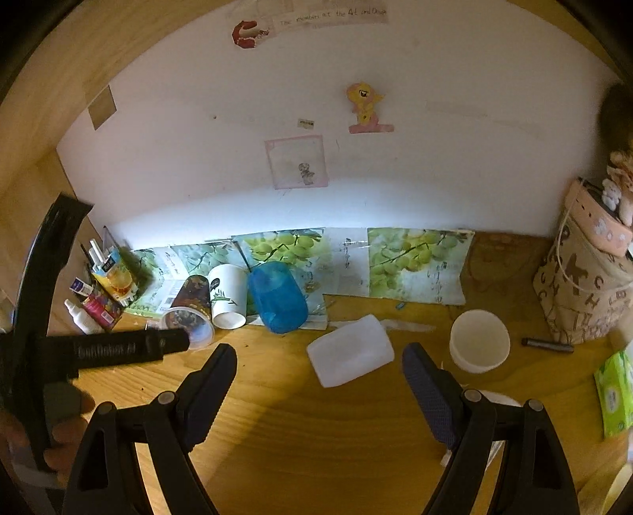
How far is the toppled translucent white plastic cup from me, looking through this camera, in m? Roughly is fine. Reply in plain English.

From the viewpoint of this photo, the toppled translucent white plastic cup is 0.26 m away.

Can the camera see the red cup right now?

no

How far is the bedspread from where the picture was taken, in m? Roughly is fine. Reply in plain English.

This photo doesn't show any bedspread.

